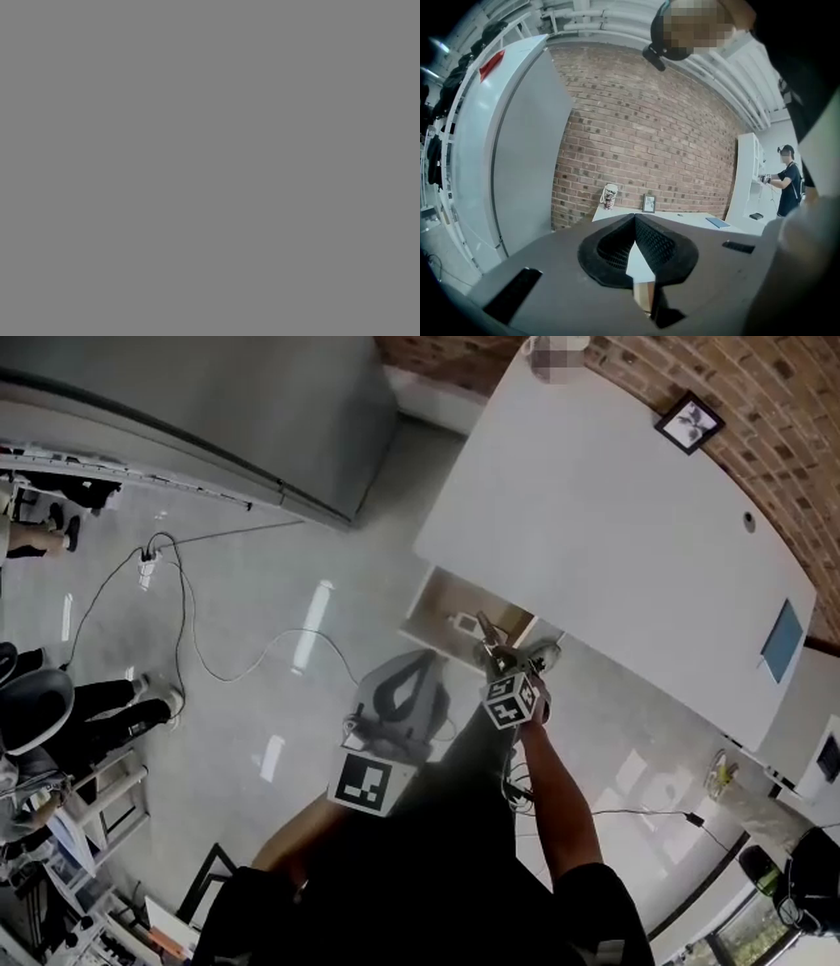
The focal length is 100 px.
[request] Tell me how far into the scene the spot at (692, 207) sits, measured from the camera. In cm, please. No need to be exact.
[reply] 94
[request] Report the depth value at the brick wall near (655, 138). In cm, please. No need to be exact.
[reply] 83
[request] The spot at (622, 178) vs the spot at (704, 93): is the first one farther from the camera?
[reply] No
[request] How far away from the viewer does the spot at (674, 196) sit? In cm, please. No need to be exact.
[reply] 89
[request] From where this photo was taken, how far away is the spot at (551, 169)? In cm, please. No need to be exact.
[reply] 57
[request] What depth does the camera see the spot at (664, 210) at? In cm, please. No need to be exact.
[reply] 87
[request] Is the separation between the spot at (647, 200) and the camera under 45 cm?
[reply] No
